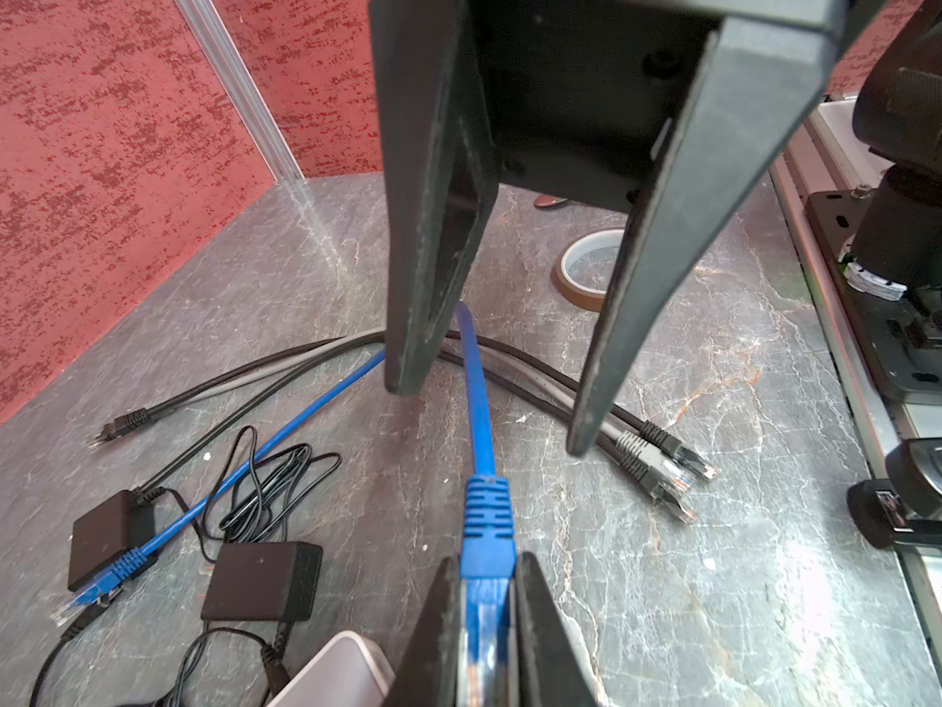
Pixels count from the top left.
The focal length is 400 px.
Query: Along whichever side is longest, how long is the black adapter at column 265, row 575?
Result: 0.055 m.
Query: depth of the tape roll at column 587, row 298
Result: 0.315 m.
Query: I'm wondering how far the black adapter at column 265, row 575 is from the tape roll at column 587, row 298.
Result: 0.268 m.
